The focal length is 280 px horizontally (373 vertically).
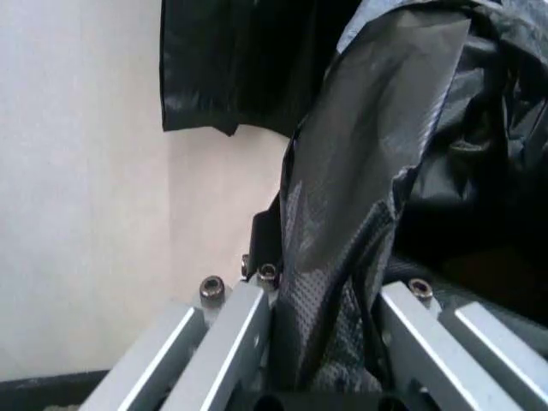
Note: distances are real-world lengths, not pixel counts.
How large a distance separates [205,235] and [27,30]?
0.887ft

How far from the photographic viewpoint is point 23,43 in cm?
28.8

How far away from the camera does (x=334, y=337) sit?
0.08m

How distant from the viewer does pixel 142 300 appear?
440 mm

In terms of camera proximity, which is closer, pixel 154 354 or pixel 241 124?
pixel 154 354

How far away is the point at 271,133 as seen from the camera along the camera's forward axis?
0.40 meters

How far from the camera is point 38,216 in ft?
1.16

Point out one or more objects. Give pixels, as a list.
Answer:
- garbage bag (351, 223)

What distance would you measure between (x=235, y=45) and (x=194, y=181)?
15.9 centimetres

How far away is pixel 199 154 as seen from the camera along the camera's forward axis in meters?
0.38

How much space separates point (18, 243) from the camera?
35.8 cm

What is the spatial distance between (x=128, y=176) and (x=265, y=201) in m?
0.20

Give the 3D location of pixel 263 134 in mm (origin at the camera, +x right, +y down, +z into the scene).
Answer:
(-12, -81, 399)

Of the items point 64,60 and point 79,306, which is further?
point 79,306

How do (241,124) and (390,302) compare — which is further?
(241,124)

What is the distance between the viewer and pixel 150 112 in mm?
346

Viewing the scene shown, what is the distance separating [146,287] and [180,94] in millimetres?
265

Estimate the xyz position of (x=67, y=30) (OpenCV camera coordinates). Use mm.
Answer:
(-219, -144, 293)
